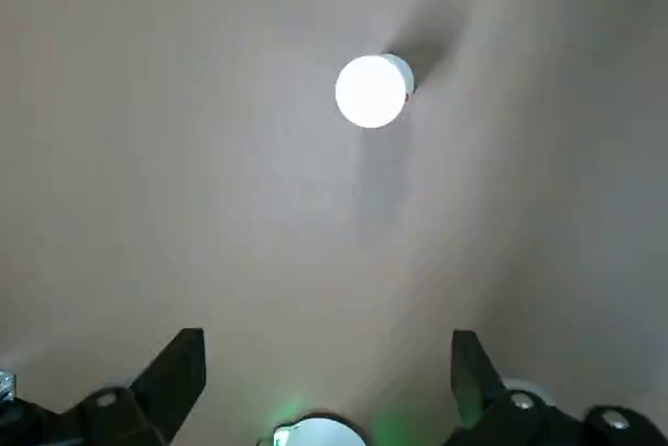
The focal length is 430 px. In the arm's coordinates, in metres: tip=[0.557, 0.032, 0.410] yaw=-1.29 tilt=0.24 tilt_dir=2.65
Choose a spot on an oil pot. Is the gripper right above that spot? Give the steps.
Oil pot: pixel (373, 90)
Where the gripper would land: (406, 143)
Offset right in the image ~ -0.018 m
Offset up in the image ~ 0.075 m
Image right, in the arm's axes = (cos(yaw), sin(yaw)) = (cos(-1.29), sin(-1.29)) = (0.277, -0.961)
Image up, in the arm's axes = (-sin(yaw), cos(yaw)) = (0.961, 0.277)
Move = offset right * image right + offset up * image up = -0.018 * (0.277, -0.961) + 0.075 * (0.961, 0.277) = (0.067, 0.038) m
New position = tip + move = (0.557, 0.032) + (0.067, 0.038) = (0.624, 0.070) m
Distance to move = sqrt(0.067**2 + 0.038**2) = 0.077 m
Lined up (within 0.02 m)? 0.077 >= 0.02, so no
